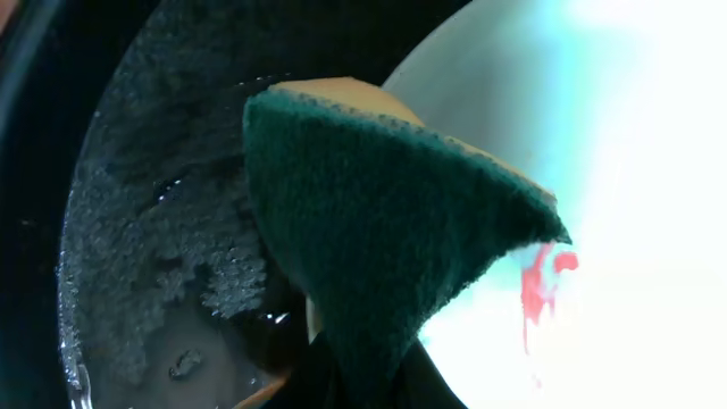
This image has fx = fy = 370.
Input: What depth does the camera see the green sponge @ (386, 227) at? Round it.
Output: About 6 cm
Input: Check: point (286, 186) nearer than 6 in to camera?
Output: Yep
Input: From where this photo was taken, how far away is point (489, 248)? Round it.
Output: About 7 cm
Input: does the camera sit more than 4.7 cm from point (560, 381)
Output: Yep
